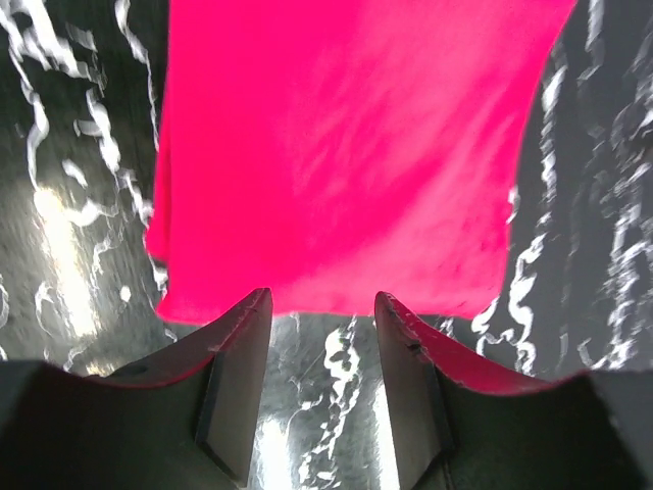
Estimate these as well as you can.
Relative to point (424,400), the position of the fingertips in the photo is higher.
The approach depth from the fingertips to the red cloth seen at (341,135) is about 4.0 inches.
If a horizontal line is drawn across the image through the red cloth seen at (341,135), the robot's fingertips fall below it.
